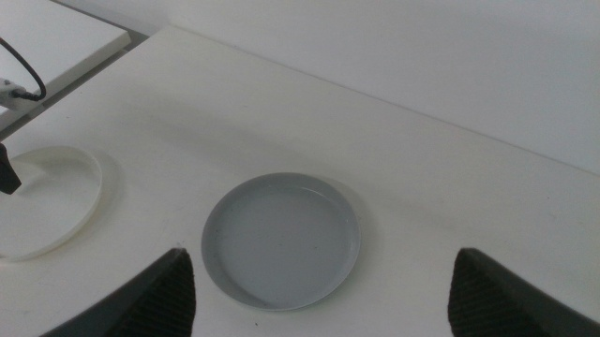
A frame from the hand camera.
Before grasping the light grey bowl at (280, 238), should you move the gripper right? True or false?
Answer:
false
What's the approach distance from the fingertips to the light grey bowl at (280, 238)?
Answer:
about 355 millimetres
